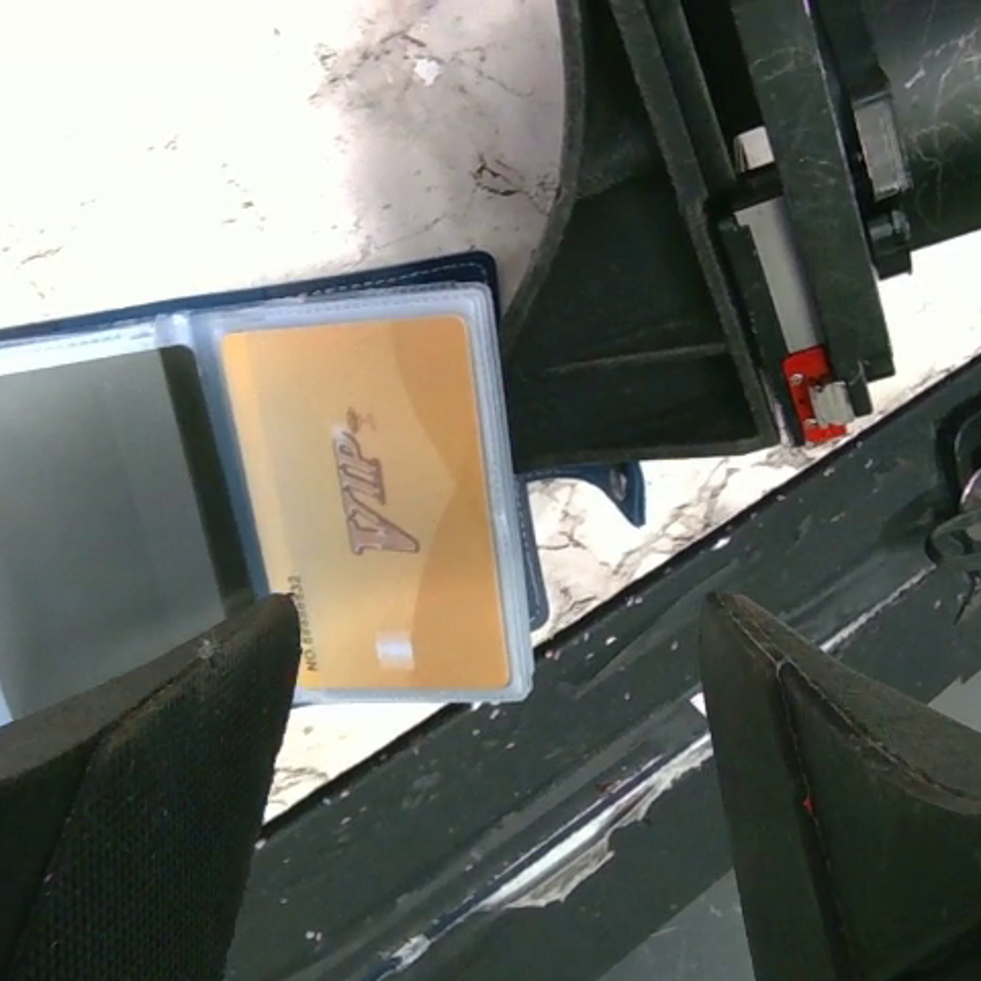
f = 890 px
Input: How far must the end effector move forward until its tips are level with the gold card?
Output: 3.7 centimetres more.
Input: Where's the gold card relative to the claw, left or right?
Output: Looks like left.
